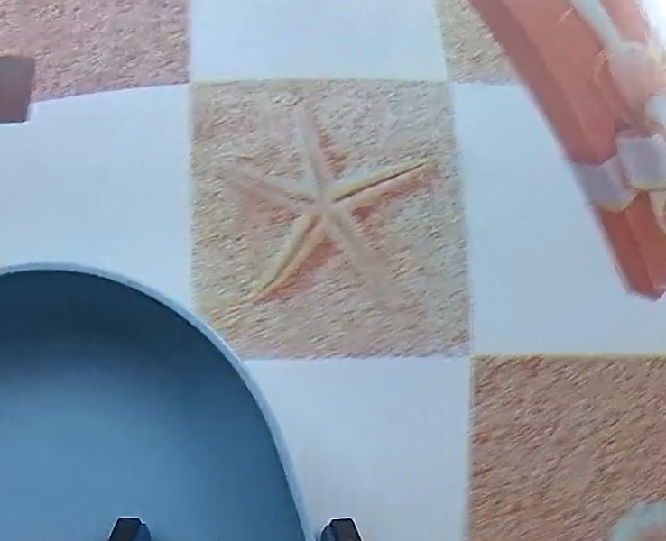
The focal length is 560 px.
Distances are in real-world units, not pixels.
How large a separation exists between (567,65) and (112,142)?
138 mm

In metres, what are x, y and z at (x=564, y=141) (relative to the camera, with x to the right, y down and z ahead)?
(0.069, -0.041, 0.153)

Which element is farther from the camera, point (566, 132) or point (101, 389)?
point (566, 132)

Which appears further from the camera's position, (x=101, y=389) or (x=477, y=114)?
(x=477, y=114)

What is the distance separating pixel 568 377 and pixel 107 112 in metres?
0.148

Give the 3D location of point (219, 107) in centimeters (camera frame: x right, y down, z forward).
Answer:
(-2.9, -4.6, 14.8)

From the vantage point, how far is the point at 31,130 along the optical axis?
14.4 centimetres

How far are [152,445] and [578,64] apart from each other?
164mm

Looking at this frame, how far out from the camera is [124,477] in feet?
0.359

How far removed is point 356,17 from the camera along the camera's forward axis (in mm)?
153

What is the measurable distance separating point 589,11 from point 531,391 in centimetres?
12.7

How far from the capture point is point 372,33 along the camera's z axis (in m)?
0.153

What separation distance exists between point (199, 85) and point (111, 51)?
3.0 cm

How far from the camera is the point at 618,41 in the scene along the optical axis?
0.159 m

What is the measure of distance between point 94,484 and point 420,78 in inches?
5.36

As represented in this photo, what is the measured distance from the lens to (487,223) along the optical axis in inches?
5.86

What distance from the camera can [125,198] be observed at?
5.64 inches

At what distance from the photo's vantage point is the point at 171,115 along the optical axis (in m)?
0.147

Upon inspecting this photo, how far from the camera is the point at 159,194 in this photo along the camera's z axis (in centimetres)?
14.4

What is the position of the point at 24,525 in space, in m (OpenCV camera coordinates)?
(-0.071, 0.058, 0.105)
